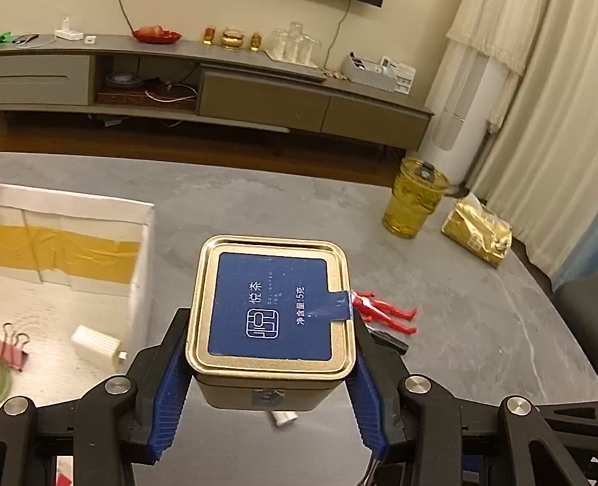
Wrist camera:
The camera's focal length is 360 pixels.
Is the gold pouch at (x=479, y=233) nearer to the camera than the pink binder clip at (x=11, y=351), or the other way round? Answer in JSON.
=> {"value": "pink binder clip"}
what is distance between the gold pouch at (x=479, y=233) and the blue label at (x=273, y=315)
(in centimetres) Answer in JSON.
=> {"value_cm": 59.7}
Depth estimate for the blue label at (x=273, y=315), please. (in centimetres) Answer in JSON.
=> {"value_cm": 10.1}
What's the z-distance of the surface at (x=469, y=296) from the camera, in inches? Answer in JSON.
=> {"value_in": 19.9}
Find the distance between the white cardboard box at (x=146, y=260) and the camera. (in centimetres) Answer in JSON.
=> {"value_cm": 23.9}
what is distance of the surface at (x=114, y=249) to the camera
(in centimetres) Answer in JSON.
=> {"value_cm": 29.5}
